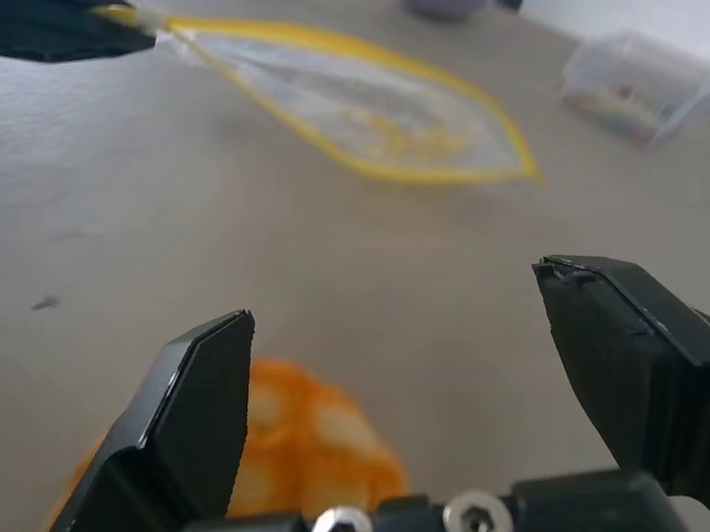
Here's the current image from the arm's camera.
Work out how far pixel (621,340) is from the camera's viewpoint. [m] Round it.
0.07 meters
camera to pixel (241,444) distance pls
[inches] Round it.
3 inches
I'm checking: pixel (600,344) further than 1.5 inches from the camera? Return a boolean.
True
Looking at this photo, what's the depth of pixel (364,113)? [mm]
247 millimeters
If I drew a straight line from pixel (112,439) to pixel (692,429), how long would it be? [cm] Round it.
8 centimeters
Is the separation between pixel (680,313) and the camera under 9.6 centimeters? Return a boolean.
True
